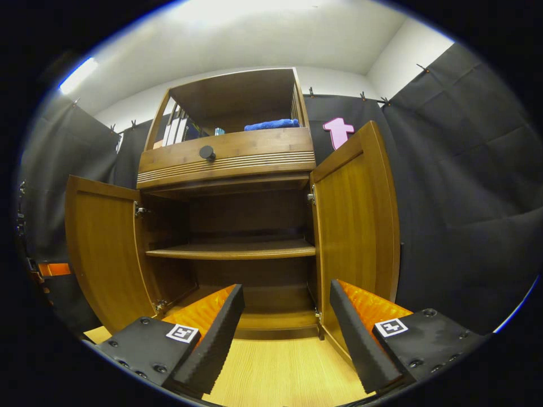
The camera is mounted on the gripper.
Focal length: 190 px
[INFO] camera depth of point column 139, row 289 (centimetres): 40
[INFO] point column 172, row 174 camera distance (centimetres): 47
[INFO] depth of point column 246, row 186 (centimetres): 53
[INFO] point column 244, row 95 distance to camera (centimetres): 76
[INFO] point column 172, row 174 / point column 197, row 115 distance (centimetres): 63
[INFO] depth at point column 254, row 319 (centimetres): 51
[INFO] Euclidean distance point column 254, row 319 to point column 139, row 289 (centimetres): 40
[INFO] depth of point column 197, row 115 (centimetres): 87
